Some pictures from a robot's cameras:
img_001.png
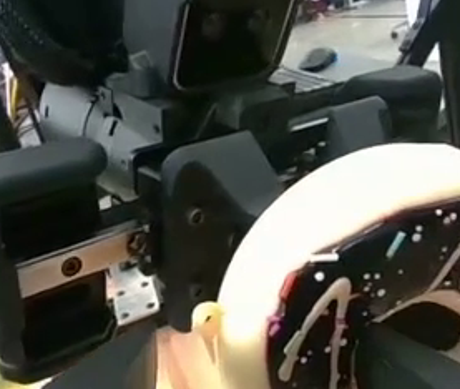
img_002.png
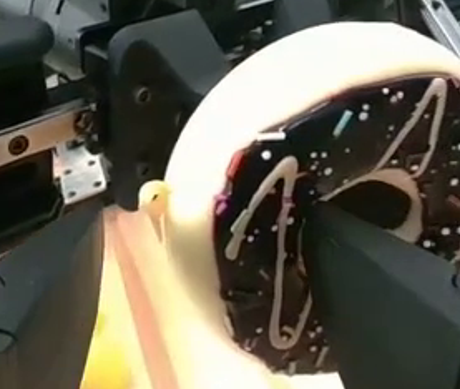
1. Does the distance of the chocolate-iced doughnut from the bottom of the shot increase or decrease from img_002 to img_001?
decrease
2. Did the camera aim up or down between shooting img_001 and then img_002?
down
